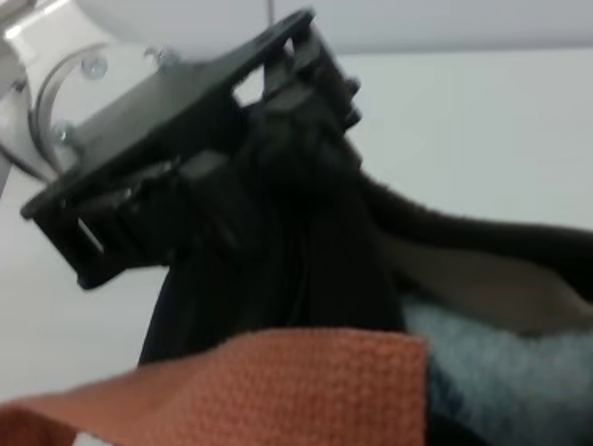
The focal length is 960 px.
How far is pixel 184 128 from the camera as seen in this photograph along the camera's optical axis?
0.746 feet

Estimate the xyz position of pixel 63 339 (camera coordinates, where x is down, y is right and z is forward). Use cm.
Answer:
(6.5, -13.0, 55.3)

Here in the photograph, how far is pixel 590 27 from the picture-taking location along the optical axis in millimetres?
807

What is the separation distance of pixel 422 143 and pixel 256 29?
0.189 m

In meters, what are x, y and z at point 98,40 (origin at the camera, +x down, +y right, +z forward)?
(-0.060, -0.065, 0.319)

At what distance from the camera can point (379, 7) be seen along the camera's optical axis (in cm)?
78.7

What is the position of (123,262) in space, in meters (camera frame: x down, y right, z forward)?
(0.009, -0.039, 0.223)

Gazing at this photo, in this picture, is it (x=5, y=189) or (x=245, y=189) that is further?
(x=5, y=189)

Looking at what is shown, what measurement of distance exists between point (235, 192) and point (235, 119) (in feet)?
0.165

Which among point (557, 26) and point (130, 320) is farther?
point (557, 26)

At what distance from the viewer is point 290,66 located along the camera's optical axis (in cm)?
23.9

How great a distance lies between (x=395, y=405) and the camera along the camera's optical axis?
14.6 centimetres

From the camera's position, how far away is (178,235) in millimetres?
208

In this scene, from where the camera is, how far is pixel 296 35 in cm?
24.5

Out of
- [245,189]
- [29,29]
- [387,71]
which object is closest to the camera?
[245,189]

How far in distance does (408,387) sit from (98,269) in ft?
0.340

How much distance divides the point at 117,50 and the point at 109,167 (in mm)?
97

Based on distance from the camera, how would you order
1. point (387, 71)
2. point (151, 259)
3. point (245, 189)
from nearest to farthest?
point (245, 189), point (151, 259), point (387, 71)

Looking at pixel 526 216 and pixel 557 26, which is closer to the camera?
pixel 526 216

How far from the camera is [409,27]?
0.801 metres

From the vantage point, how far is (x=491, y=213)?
0.632 m

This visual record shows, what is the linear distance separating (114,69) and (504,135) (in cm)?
45.1

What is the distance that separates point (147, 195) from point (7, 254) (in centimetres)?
43.1
